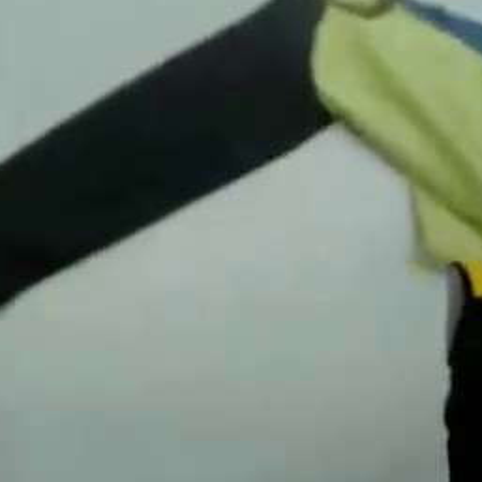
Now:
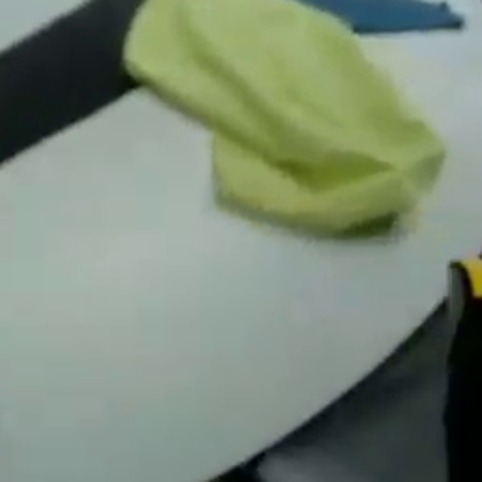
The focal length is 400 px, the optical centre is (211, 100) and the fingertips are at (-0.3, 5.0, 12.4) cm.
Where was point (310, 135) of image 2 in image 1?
out of view
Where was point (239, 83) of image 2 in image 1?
[433, 128]
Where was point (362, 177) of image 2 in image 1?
out of view
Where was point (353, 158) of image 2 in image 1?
out of view
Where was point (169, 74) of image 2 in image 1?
[364, 110]
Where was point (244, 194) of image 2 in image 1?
[444, 252]
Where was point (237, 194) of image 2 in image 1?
[438, 252]
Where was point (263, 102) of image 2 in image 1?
[458, 151]
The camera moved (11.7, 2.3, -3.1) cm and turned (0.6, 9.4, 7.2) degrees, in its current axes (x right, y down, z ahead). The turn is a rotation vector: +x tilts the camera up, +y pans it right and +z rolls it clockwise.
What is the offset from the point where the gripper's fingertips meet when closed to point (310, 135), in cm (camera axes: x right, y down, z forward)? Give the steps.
Match in image 1: out of view, so can't triangulate
Depth by eye ≈ 32.3 cm
Right of the camera ≈ 8.2 cm
Down from the camera ≈ 3.0 cm
From the fingertips = (right, down, depth) - fingertips = (8.2, 3.0, 32.3) - (-0.3, 5.0, 12.4) = (8.5, -2.0, 19.9) cm
Between the fingers? no
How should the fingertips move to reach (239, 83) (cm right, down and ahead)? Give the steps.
Match in image 1: (433, 128)
Lens distortion: too large to triangulate
Depth by eye ≈ 36.5 cm
Right of the camera = (x - centre x) × depth / focal length = (239 - 211) × 36.5 / 400 = 2.6 cm
Down from the camera = (y - centre y) × depth / focal length = (83 - 100) × 36.5 / 400 = -1.6 cm
From the fingertips = (right, down, depth) - fingertips = (2.6, -1.6, 36.5) - (-0.3, 5.0, 12.4) = (2.9, -6.6, 24.1) cm
Between the fingers? no
